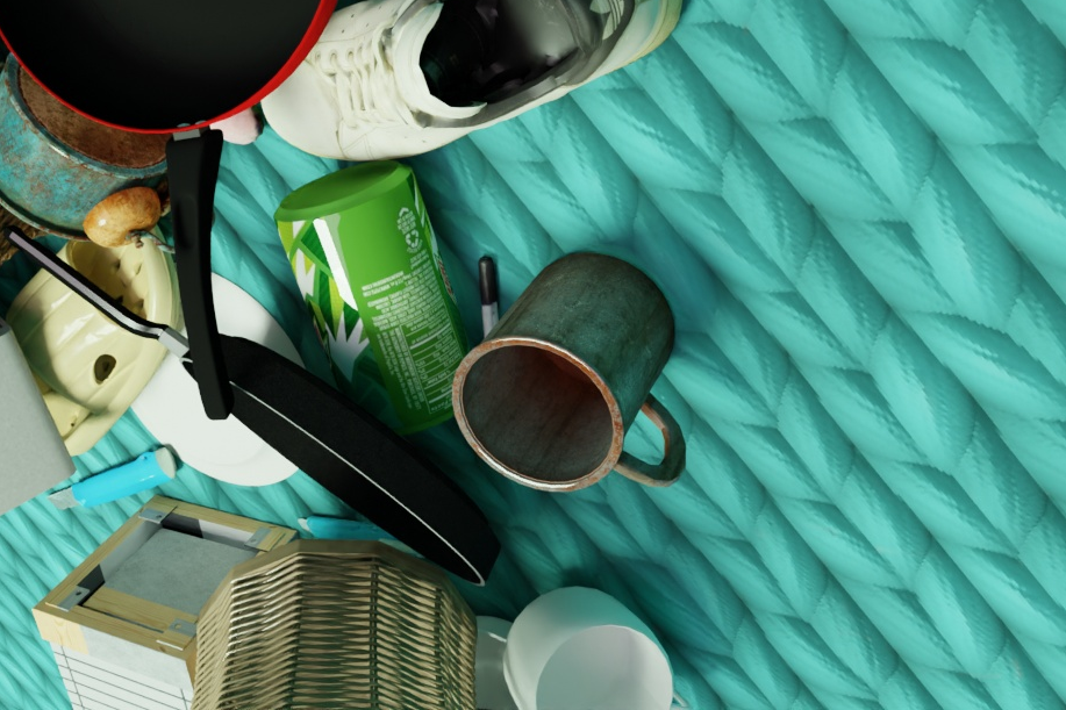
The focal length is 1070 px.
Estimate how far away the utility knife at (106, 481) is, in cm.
89.7
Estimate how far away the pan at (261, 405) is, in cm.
64.6
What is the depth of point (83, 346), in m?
0.729
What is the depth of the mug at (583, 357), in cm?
56.2
